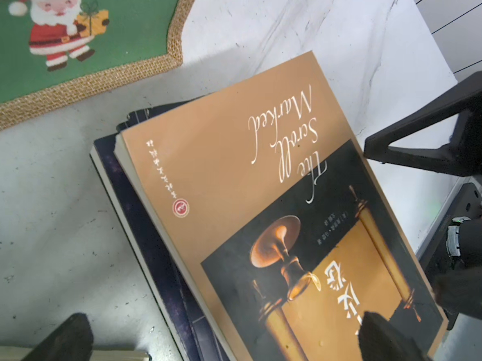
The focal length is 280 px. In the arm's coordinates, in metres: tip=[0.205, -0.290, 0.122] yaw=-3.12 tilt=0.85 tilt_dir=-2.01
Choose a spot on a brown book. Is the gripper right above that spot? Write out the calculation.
Brown book: pixel (248, 169)
Going straight down, the gripper lands at: (161, 295)
Gap right in the picture ≈ 0.029 m
Gap up in the picture ≈ 0.062 m
Picture right, in the arm's axes = (cos(yaw), sin(yaw)) = (cos(-3.12), sin(-3.12)) = (-1.000, -0.022)
Picture up, in the arm's axes = (-sin(yaw), cos(yaw)) = (0.022, -1.000)
Move = gap right · picture right + gap up · picture up = 0.029 · (-1.000, -0.022) + 0.062 · (0.022, -1.000) = (-0.028, -0.063) m
New position = tip + move = (0.205, -0.290) + (-0.028, -0.063) = (0.177, -0.353) m
Length of the move = √((-0.028)² + (-0.063)²) = 0.069 m
Lined up (within 0.02 m)? 0.069 ≥ 0.02, so no
